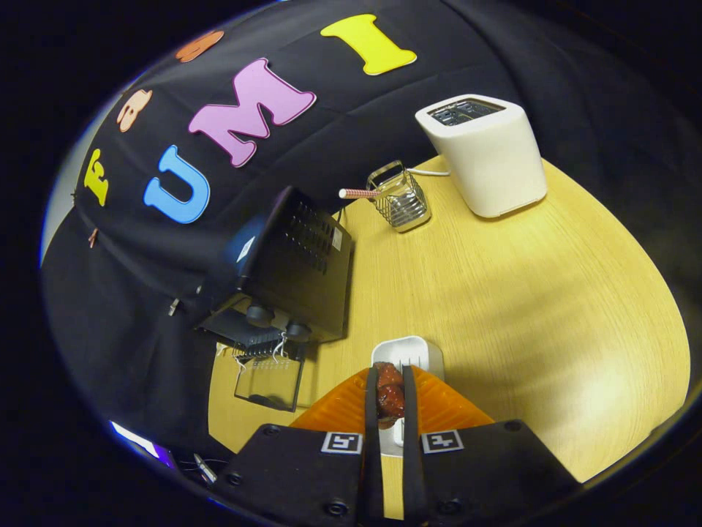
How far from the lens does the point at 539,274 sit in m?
0.214

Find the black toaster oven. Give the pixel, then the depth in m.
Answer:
(297,271), 0.331 m

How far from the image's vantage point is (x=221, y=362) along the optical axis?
2.496 ft

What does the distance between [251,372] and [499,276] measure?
0.582 metres

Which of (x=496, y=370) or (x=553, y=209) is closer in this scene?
(x=496, y=370)

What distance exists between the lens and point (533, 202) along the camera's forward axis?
26.6 cm

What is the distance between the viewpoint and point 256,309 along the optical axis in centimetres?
28.1

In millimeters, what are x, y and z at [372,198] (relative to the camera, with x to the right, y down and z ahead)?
(33, -123, 382)

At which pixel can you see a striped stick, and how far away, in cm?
(357, 193), 35.4 cm

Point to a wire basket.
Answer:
[401, 201]

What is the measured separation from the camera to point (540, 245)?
23.2 centimetres

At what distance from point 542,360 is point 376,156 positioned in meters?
0.699

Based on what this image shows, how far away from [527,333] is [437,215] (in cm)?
26.9

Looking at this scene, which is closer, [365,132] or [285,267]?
[285,267]

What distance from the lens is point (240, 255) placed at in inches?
12.47

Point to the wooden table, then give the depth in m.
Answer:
(534, 307), 0.199 m

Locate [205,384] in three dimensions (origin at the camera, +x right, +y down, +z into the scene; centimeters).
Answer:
(-66.8, 58.1, 77.2)

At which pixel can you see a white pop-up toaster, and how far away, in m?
(491, 157), 0.216 m

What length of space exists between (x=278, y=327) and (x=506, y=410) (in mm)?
312

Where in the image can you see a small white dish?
(419, 350)

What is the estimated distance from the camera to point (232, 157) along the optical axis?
0.648 m

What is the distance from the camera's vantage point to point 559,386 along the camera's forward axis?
13.0 centimetres

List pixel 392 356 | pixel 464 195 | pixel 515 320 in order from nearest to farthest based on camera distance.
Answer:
pixel 515 320 < pixel 392 356 < pixel 464 195
